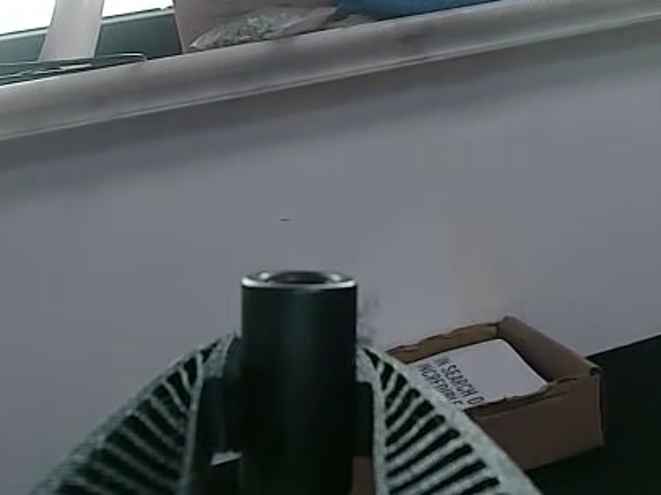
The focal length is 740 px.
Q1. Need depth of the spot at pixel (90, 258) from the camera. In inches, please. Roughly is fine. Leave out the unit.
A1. 19

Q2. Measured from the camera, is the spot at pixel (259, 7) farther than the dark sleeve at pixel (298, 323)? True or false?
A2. true

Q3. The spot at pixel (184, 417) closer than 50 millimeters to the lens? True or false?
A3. false

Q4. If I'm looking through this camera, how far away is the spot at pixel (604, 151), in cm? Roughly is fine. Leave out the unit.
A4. 55

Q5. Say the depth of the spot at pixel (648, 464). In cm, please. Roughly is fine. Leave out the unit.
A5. 44

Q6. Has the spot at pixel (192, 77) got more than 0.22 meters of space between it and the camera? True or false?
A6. true

